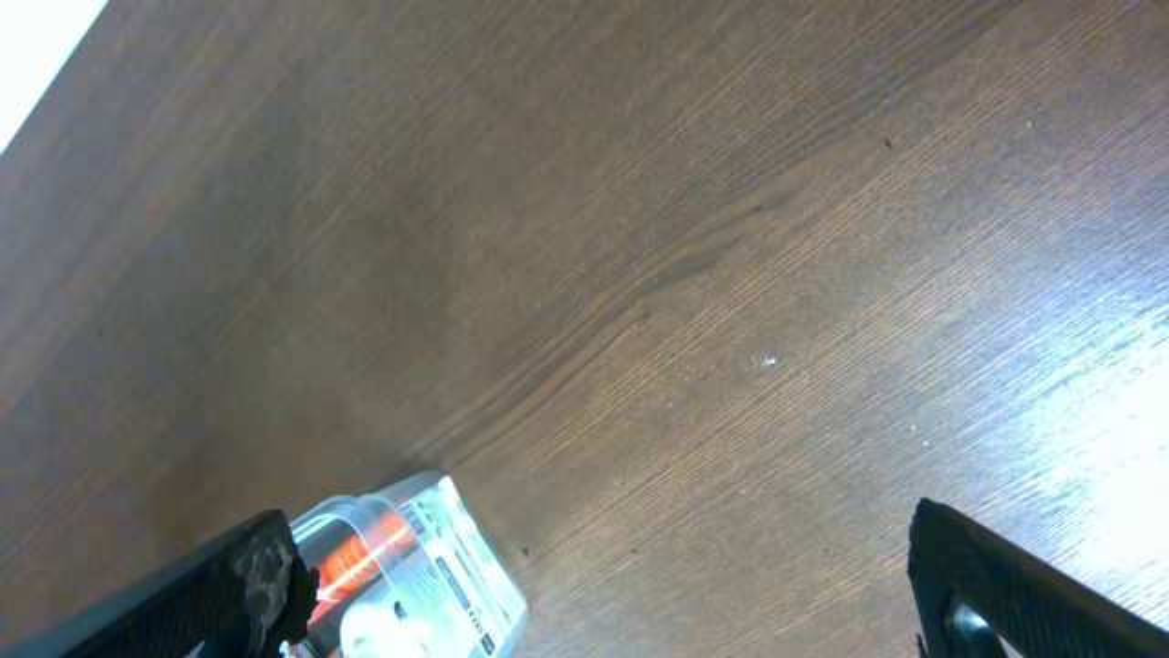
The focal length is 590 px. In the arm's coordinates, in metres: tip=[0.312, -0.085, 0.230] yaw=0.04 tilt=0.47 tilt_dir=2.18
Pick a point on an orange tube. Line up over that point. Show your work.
Orange tube: pixel (347, 569)
Going straight down, the gripper lands at: (695, 374)
Error right in the picture ≈ -0.154 m
Error up in the picture ≈ -0.088 m
Picture right, in the arm's axes = (cos(yaw), sin(yaw)) = (cos(0.04), sin(0.04)) = (0.999, 0.040)
Picture up, in the arm's axes = (-sin(yaw), cos(yaw)) = (-0.040, 0.999)
Move = error right * picture right + error up * picture up = -0.154 * (0.999, 0.040) + (-0.088) * (-0.040, 0.999) = (-0.150, -0.094) m
New position = tip + move = (0.312, -0.085) + (-0.150, -0.094) = (0.162, -0.179) m
Length of the move = sqrt((-0.150)^2 + (-0.094)^2) = 0.177 m
Lined up before moving (within 0.02 m)? 0.177 >= 0.02, so no
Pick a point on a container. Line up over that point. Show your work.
Container: pixel (421, 596)
Going straight down, the gripper lands at: (695, 374)
Error right in the picture ≈ -0.124 m
Error up in the picture ≈ -0.105 m
Picture right, in the arm's axes = (cos(yaw), sin(yaw)) = (cos(0.04), sin(0.04)) = (0.999, 0.040)
Picture up, in the arm's axes = (-sin(yaw), cos(yaw)) = (-0.040, 0.999)
Move = error right * picture right + error up * picture up = -0.124 * (0.999, 0.040) + (-0.105) * (-0.040, 0.999) = (-0.120, -0.110) m
New position = tip + move = (0.312, -0.085) + (-0.120, -0.110) = (0.192, -0.195) m
Length of the move = sqrt((-0.120)^2 + (-0.110)^2) = 0.163 m
Lined up before moving (within 0.02 m)? 0.163 >= 0.02, so no
